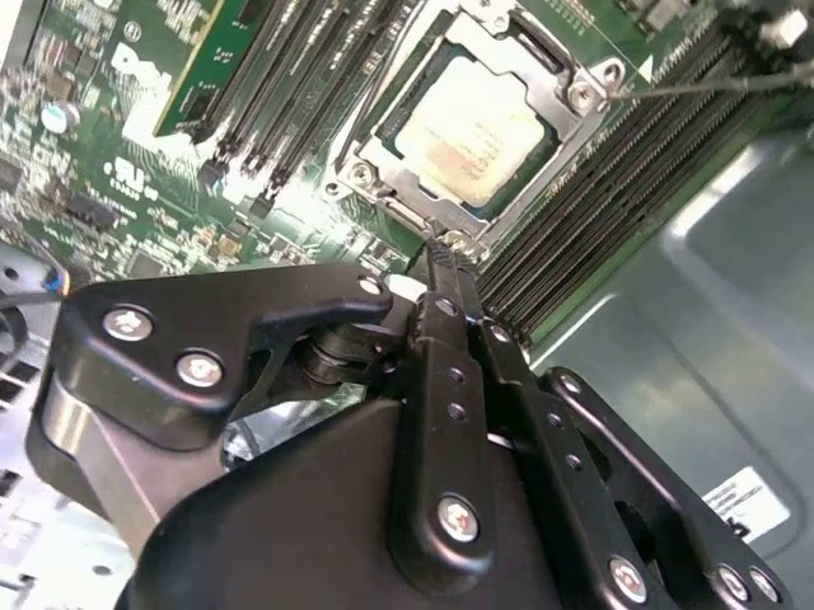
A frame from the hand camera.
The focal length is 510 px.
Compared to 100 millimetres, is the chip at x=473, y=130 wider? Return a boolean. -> False
